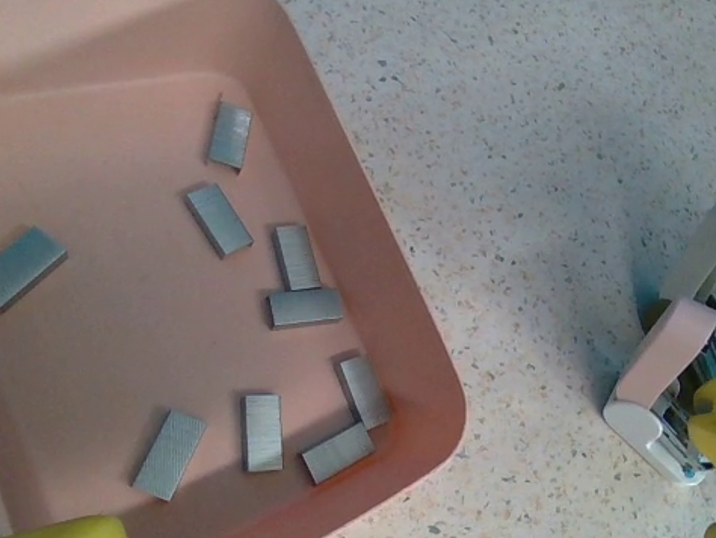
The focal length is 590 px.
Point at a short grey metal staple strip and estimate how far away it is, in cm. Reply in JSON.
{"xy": [35, 254], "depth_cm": 18.3}
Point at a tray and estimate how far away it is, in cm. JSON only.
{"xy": [73, 91], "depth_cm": 20.5}
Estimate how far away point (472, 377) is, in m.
0.248
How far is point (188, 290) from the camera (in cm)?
20.5
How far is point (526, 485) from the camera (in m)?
0.246
